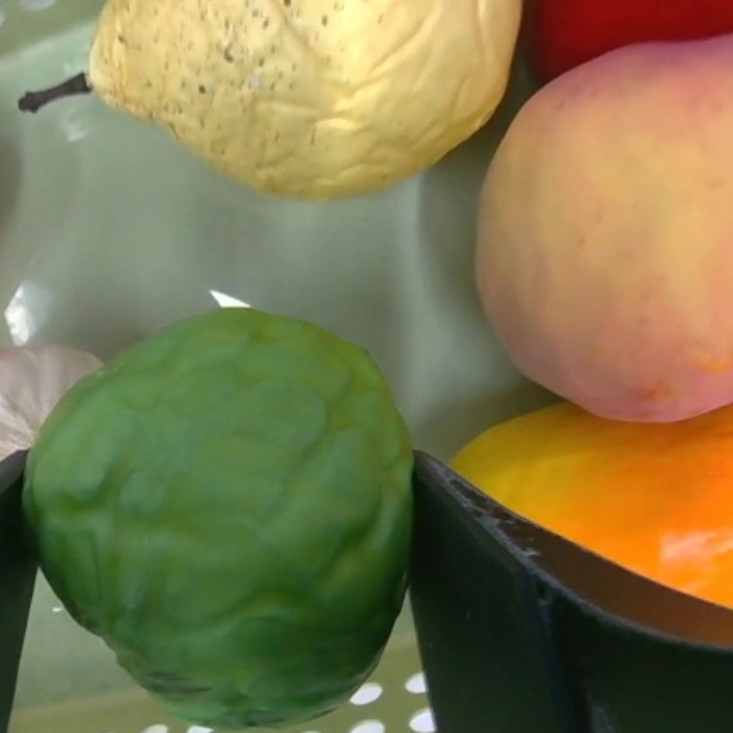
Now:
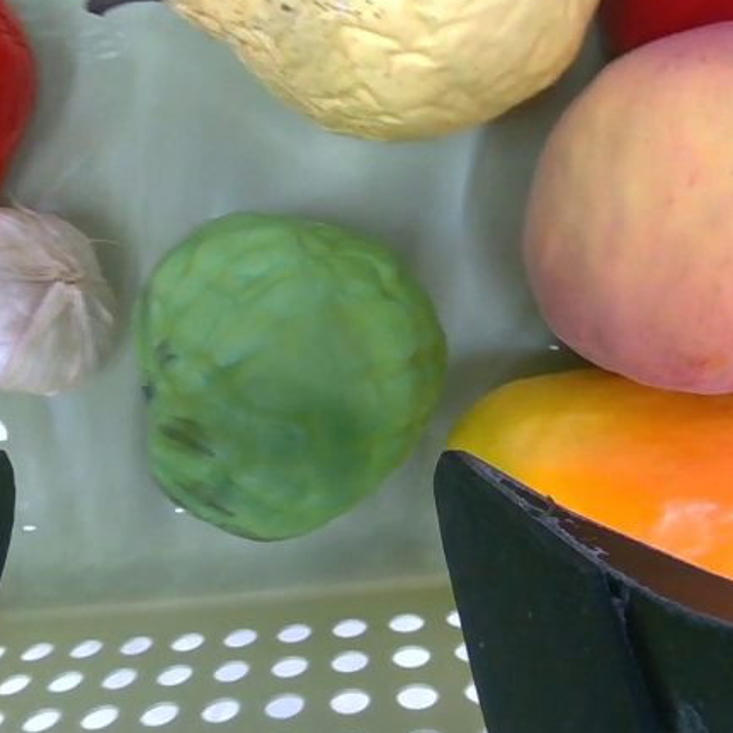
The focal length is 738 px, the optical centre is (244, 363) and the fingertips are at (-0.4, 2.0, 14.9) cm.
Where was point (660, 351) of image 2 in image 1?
[608, 387]
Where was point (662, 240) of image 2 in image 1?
[582, 280]
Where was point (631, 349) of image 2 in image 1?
[582, 387]
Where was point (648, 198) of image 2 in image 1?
[562, 239]
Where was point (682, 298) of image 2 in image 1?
[613, 334]
